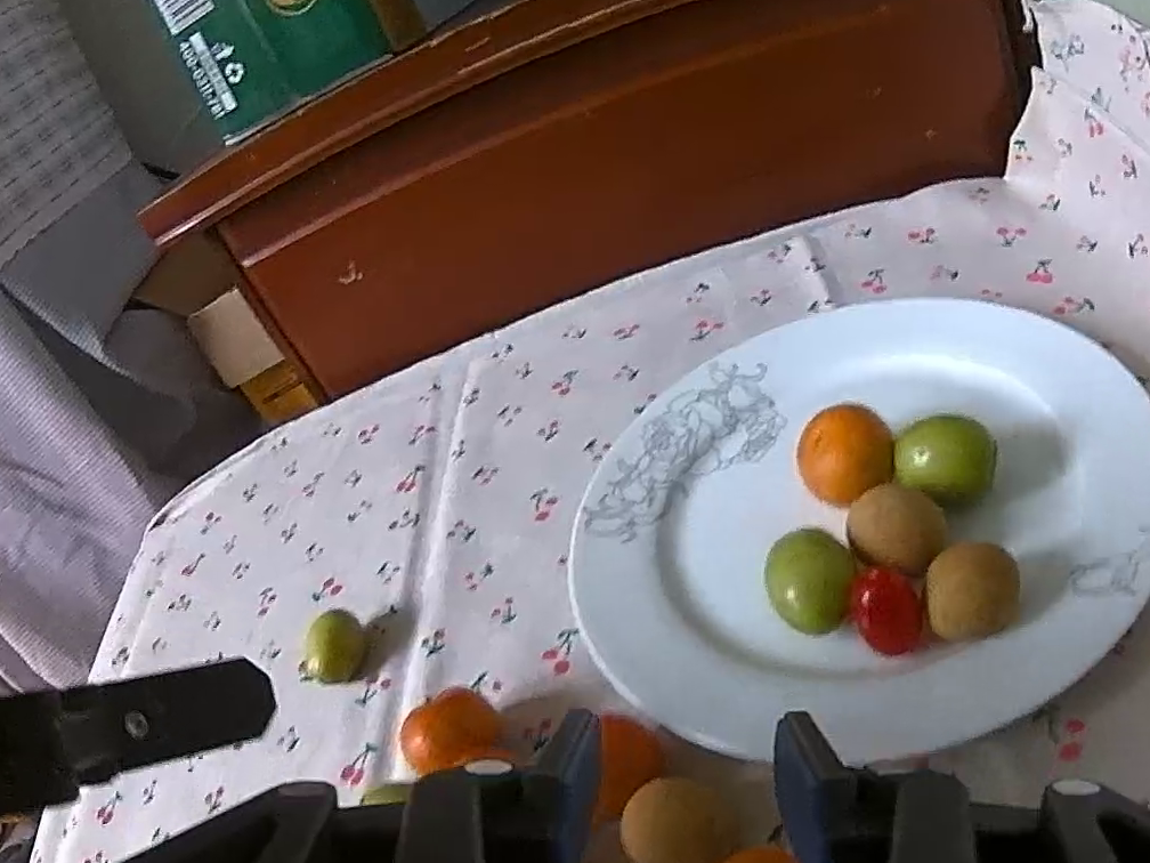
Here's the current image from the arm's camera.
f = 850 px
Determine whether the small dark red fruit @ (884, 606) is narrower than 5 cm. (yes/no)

Yes

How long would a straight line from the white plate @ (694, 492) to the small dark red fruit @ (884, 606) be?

They're about 10.9 cm apart.

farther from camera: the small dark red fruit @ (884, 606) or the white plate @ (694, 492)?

The white plate is farther.

